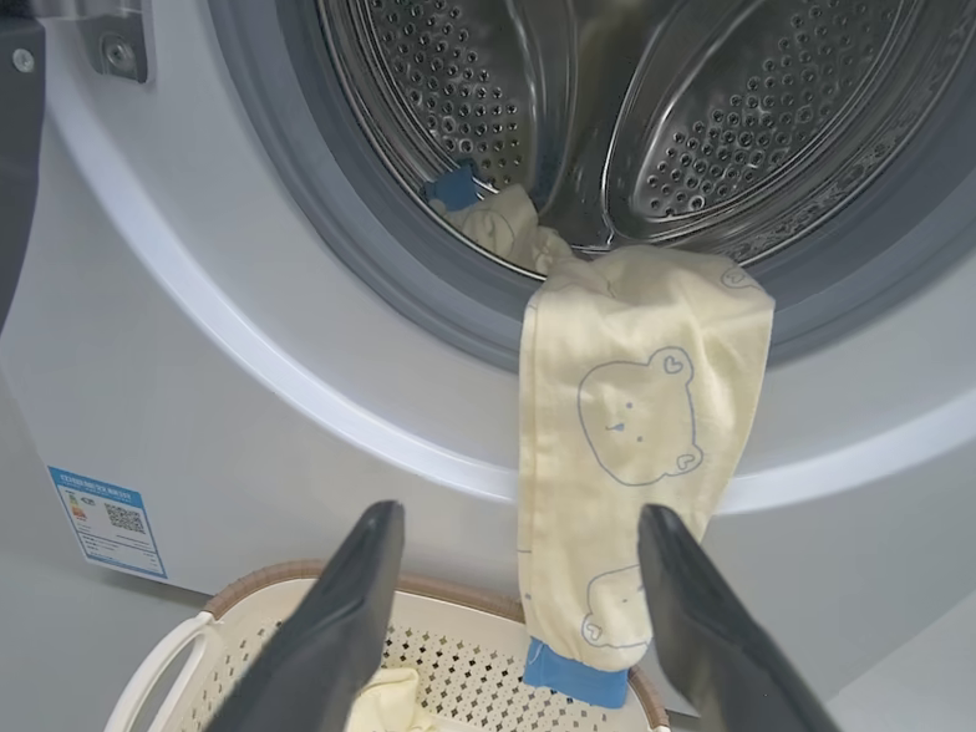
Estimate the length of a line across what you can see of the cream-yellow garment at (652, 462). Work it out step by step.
Real span ~ 11.1 cm
Edge pixels: (520, 442), (731, 474)
Span in pixels = sqrt((731 - 520)**2 + (474 - 442)**2) = 213 px
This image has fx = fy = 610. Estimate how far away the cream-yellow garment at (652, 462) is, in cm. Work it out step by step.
Distance = focal length * real span / span in pixels = 610 * 11.1 / 213 = 31.8 cm
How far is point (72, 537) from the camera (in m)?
0.461
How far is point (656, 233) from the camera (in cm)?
58.6
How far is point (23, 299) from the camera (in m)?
0.280
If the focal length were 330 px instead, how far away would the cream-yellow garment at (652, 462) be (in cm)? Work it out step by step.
Distance = focal length * real span / span in pixels = 330 * 11.1 / 213 = 17.2 cm
